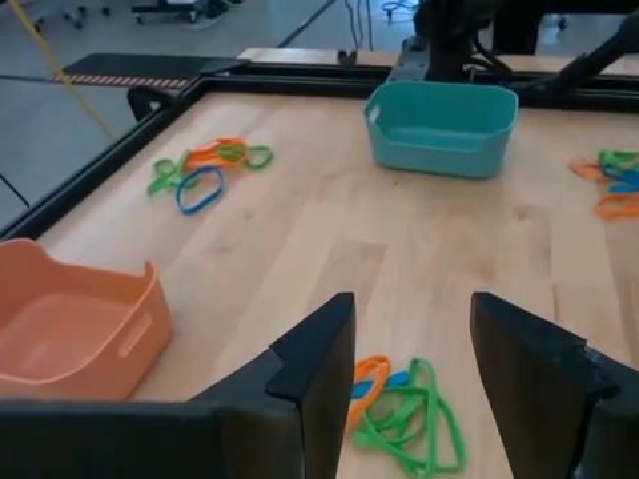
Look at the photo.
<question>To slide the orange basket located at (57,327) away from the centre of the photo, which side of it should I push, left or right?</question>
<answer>right</answer>
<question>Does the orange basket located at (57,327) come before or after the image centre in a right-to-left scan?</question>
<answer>after</answer>
